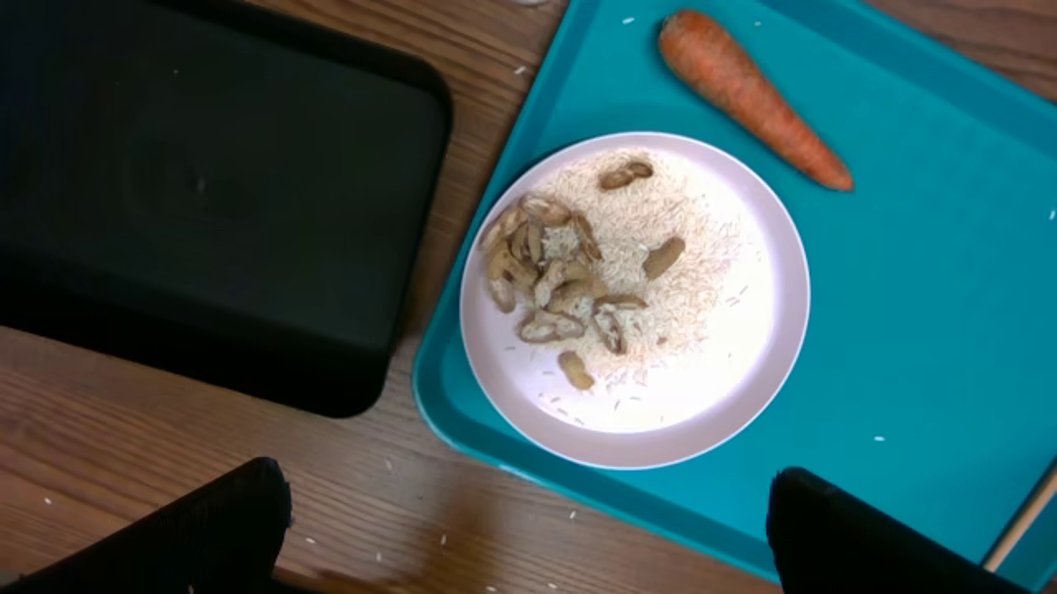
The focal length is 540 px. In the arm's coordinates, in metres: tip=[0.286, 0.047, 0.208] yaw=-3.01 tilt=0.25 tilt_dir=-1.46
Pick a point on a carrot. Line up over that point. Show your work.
Carrot: at (706, 58)
Going straight down, the gripper lands at: (527, 286)
Offset right in the image ≈ 0.083 m
Offset up in the image ≈ 0.112 m
Image right, in the arm's axes = (cos(yaw), sin(yaw)) = (cos(-3.01), sin(-3.01)) = (-0.991, -0.131)
Image up, in the arm's axes = (-sin(yaw), cos(yaw)) = (0.131, -0.991)
Move = offset right * image right + offset up * image up = 0.083 * (-0.991, -0.131) + 0.112 * (0.131, -0.991) = (-0.068, -0.122) m
New position = tip + move = (0.286, 0.047) + (-0.068, -0.122) = (0.218, -0.075) m
Length of the move = sqrt((-0.068)^2 + (-0.122)^2) = 0.140 m
Lined up before moving (within 0.02 m)? 0.140 >= 0.02, so no
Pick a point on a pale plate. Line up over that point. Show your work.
Pale plate: at (710, 401)
Going straight down, the gripper lands at: (527, 286)
Offset right in the image ≈ 0.108 m
Offset up in the image ≈ -0.070 m
Image right, in the arm's axes = (cos(yaw), sin(yaw)) = (cos(-3.01), sin(-3.01)) = (-0.991, -0.131)
Image up, in the arm's axes = (-sin(yaw), cos(yaw)) = (0.131, -0.991)
Move = offset right * image right + offset up * image up = 0.108 * (-0.991, -0.131) + (-0.070) * (0.131, -0.991) = (-0.116, 0.055) m
New position = tip + move = (0.286, 0.047) + (-0.116, 0.055) = (0.170, 0.102) m
Length of the move = sqrt((-0.116)^2 + 0.055^2) = 0.128 m
Lined up before moving (within 0.02 m)? 0.128 >= 0.02, so no
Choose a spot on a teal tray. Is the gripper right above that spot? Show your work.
Teal tray: at (927, 368)
Going straight down, the gripper lands at: (527, 286)
Offset right in the image ≈ 0.236 m
Offset up in the image ≈ -0.050 m
Image right, in the arm's axes = (cos(yaw), sin(yaw)) = (cos(-3.01), sin(-3.01)) = (-0.991, -0.131)
Image up, in the arm's axes = (-sin(yaw), cos(yaw)) = (0.131, -0.991)
Move = offset right * image right + offset up * image up = 0.236 * (-0.991, -0.131) + (-0.050) * (0.131, -0.991) = (-0.240, 0.019) m
New position = tip + move = (0.286, 0.047) + (-0.240, 0.019) = (0.046, 0.066) m
Length of the move = sqrt((-0.240)^2 + 0.019^2) = 0.241 m
Lined up (within 0.02 m)? 0.241 >= 0.02, so no
